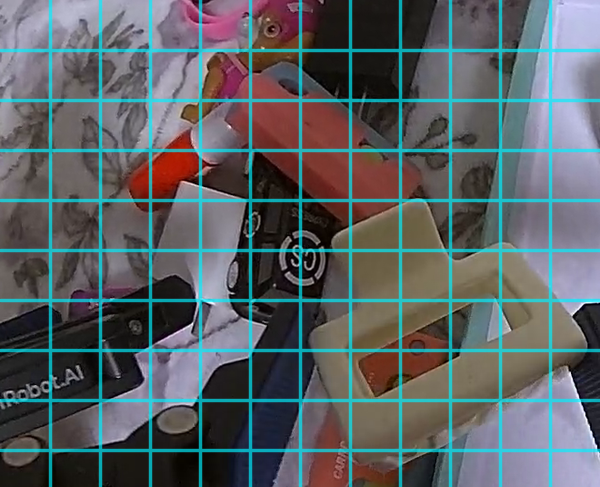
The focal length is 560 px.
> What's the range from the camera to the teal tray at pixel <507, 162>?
16.9 centimetres
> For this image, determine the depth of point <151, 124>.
28.3 centimetres
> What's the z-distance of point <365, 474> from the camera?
17.0 centimetres
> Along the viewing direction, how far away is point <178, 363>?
23.8 centimetres
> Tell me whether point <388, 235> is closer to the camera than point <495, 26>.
Yes
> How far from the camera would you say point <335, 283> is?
21.1 centimetres
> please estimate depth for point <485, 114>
20.1 centimetres
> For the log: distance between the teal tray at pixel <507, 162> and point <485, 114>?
4.0 centimetres
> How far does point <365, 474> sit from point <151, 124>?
20.0 centimetres
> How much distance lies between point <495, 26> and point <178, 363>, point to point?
19.7 centimetres
